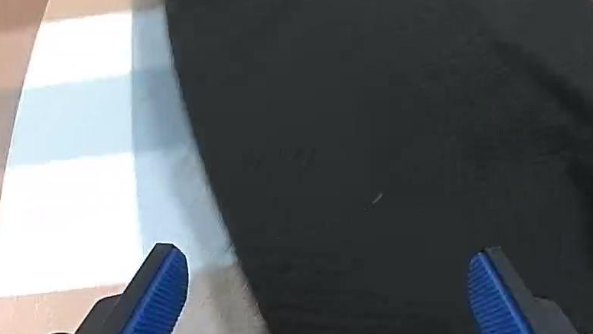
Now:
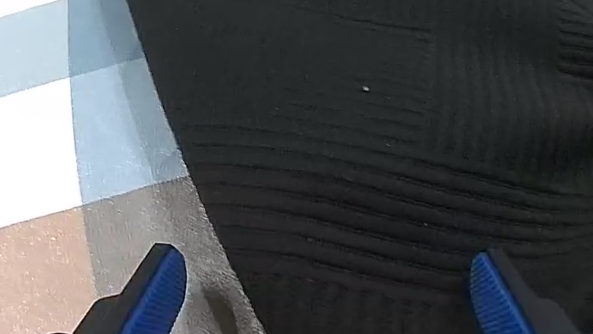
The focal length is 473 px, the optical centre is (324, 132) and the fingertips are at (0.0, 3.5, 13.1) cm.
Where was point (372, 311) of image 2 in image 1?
out of view
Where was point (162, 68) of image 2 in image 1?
[211, 154]
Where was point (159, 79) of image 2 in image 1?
[209, 165]
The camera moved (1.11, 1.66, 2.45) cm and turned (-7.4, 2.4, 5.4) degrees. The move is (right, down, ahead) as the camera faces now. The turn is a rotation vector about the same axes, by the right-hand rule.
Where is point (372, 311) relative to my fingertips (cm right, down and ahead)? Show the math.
In image 1: out of view, so can't triangulate
Depth ≈ 12.3 cm
Right of the camera ≈ 1.3 cm
Down from the camera ≈ 4.9 cm
From the fingertips = (right, down, depth) - fingertips = (1.3, 4.9, 12.3) - (0.0, 3.5, 13.1) = (1.3, 1.4, -0.8) cm
Between the fingers? maybe
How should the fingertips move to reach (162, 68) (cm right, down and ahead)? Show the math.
In image 1: (211, 154)
Lens distortion: too large to triangulate
Depth ≈ 16.9 cm
Right of the camera ≈ -6.1 cm
Down from the camera ≈ -2.4 cm
From the fingertips = (right, down, depth) - fingertips = (-6.1, -2.4, 16.9) - (0.0, 3.5, 13.1) = (-6.1, -5.9, 3.8) cm
Between the fingers? no
